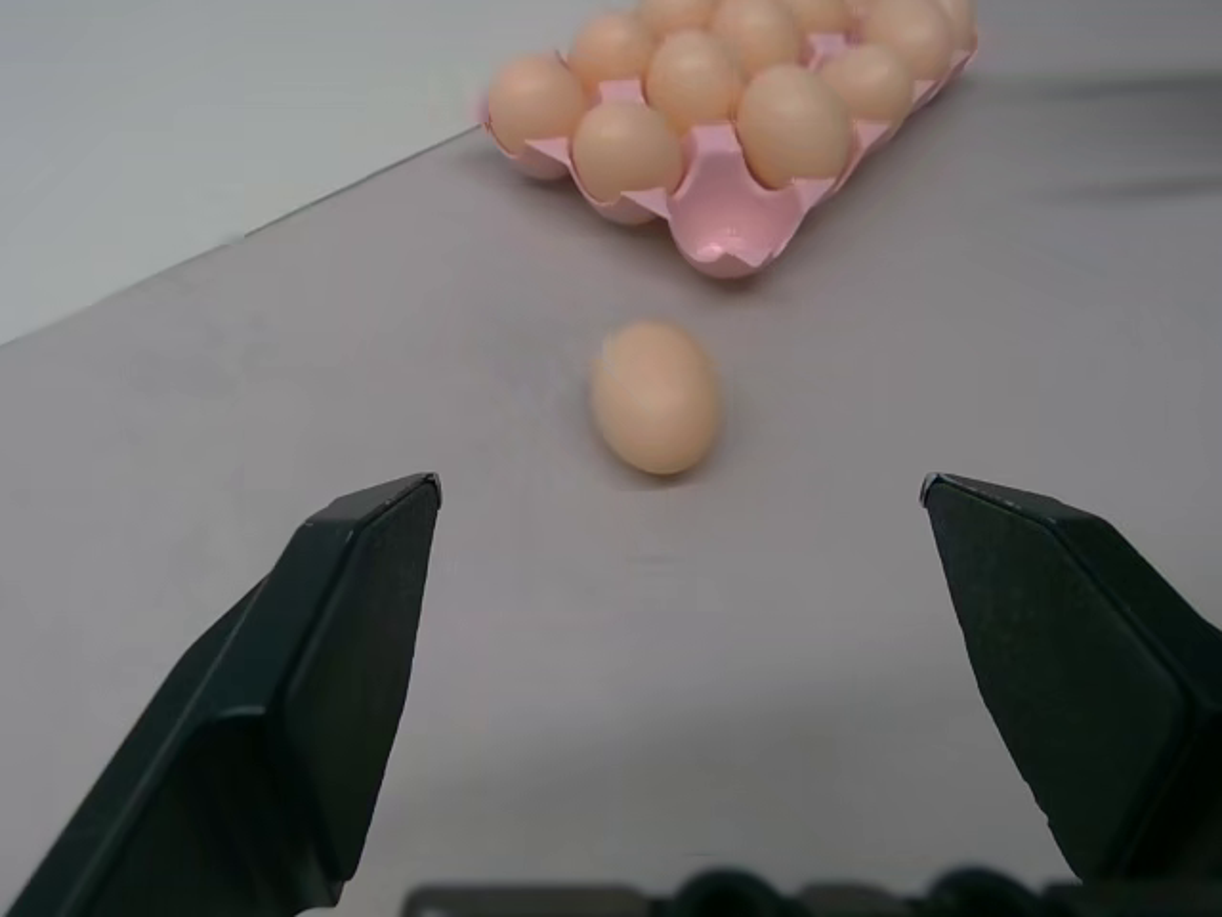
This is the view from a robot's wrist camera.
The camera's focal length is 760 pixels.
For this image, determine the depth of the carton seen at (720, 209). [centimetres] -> 28.7 cm
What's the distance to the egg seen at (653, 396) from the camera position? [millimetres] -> 210 mm
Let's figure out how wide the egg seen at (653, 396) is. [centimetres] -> 3.8 cm
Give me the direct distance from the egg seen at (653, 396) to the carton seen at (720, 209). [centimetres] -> 11.4 cm
